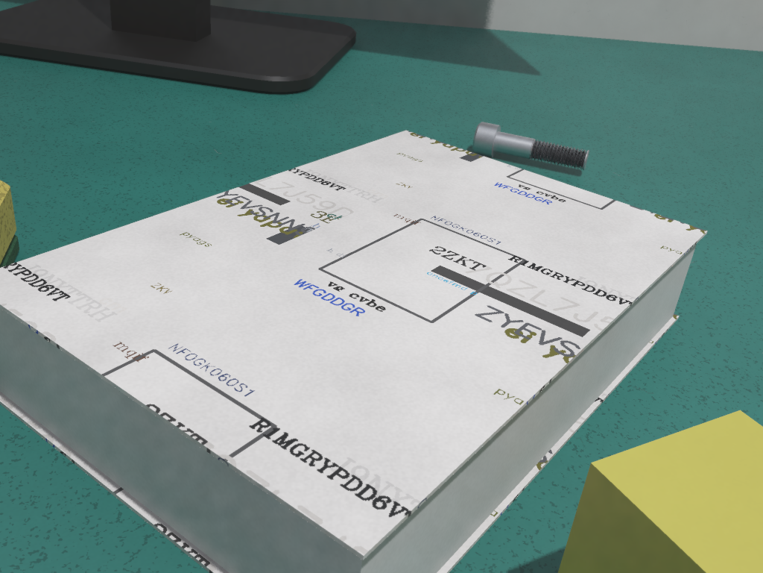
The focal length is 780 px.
Prompt: For this image, determine the depth of the point at (284, 77). Reply in plain English.
Response: Estimated at 17.0 in.

Prompt: What distance separates the bolt at (524, 147) from the camera? Reply in plain English.
Response: It's about 14.5 in away.

Prompt: If I'm looking through this camera, how far away is the point at (235, 512)? Reply in plain English.
Response: That's 5.7 in.

Prompt: Which one is closer to the lens, the point at (304, 431) or the point at (399, 175), in this image? Reply in plain English.
Response: The point at (304, 431).

Prompt: In terms of depth, which comes first from the camera: the point at (664, 227) or the point at (170, 244)? Reply in plain English.
Response: The point at (170, 244) sits closer.

Prompt: how far away is the point at (611, 109) from the camera in this shot
Reply in plain English.
Response: The camera is 18.7 in from the point at (611, 109).

Prompt: How far from the point at (170, 244) is the bolt at (524, 147)? Reply in plain English.
Response: Roughly 8.4 in.

